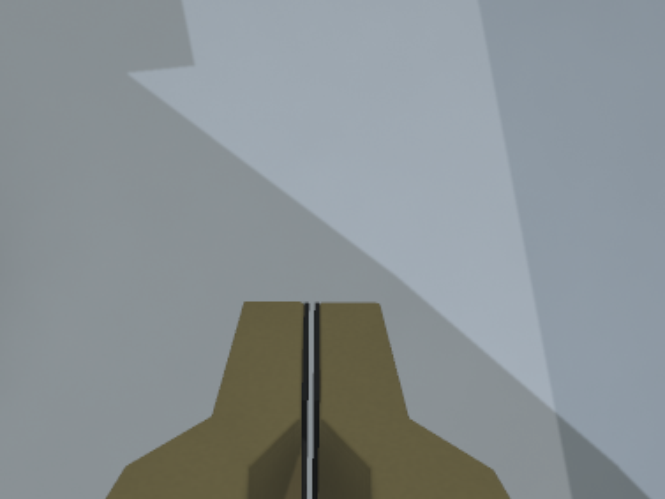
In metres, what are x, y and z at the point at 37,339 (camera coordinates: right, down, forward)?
(-0.082, 0.025, 0.216)

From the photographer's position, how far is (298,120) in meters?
0.228

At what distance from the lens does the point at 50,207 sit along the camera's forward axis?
0.696ft

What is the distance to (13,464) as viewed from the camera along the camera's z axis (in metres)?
0.219

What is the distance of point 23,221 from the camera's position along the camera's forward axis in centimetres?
21.1

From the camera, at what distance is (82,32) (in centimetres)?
20.8

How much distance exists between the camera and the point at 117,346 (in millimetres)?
222

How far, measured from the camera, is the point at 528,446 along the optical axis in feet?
0.867

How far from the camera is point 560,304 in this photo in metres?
0.260

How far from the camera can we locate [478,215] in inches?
9.77
